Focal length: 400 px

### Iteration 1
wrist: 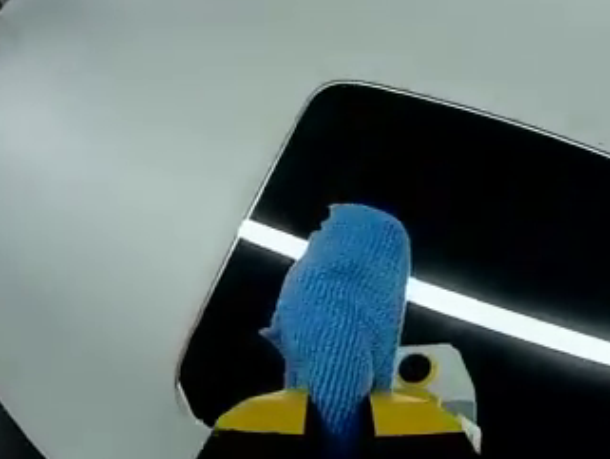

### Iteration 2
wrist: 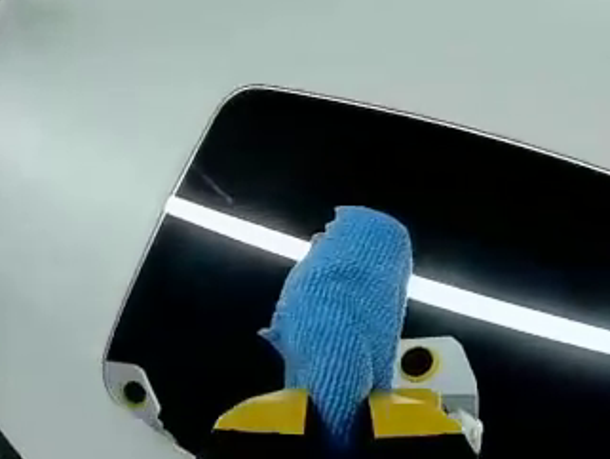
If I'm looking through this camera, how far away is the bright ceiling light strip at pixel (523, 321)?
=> ~12.2 centimetres
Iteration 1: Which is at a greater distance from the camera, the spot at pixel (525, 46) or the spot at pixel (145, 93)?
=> the spot at pixel (145, 93)
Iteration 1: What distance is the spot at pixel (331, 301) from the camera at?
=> ~10.6 centimetres
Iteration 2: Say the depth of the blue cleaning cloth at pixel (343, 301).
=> ~10.6 centimetres
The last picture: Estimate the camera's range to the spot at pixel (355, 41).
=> ~18.5 centimetres
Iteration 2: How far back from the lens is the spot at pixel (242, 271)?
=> ~15.5 centimetres
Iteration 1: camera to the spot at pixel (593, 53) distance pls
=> ~15.5 centimetres
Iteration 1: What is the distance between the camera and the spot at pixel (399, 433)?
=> ~7.8 centimetres
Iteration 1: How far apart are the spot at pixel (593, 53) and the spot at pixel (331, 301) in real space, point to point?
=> ~18.8 centimetres
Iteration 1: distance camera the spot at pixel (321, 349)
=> ~9.9 centimetres
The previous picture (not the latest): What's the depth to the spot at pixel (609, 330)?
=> ~11.2 centimetres
